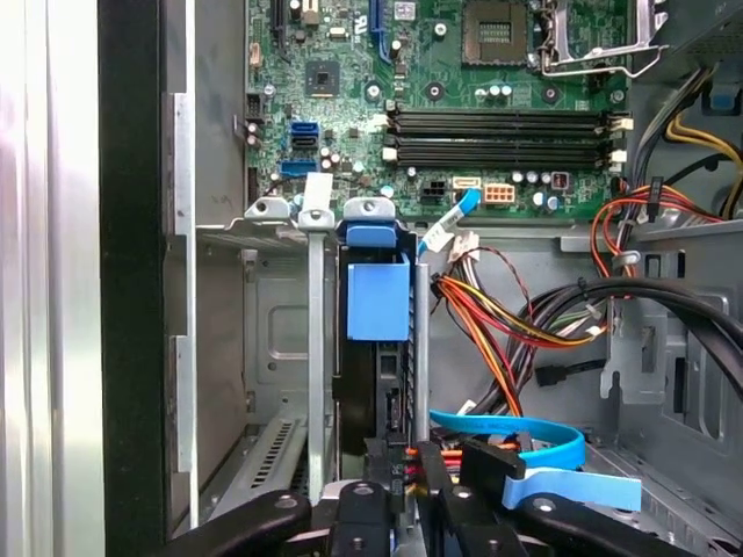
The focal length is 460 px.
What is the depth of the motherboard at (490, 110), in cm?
29.9
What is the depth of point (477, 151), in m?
0.293
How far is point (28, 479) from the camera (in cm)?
31.8
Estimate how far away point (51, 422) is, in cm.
31.7
